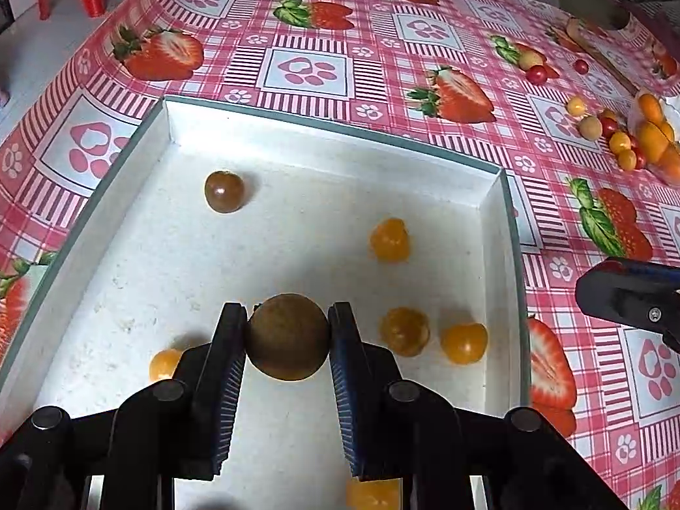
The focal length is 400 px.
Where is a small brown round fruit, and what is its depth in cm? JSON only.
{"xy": [285, 334], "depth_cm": 10.6}
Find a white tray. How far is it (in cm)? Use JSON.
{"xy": [144, 276], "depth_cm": 19.1}
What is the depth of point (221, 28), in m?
0.361
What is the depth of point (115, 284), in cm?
18.7
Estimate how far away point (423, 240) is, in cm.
21.6
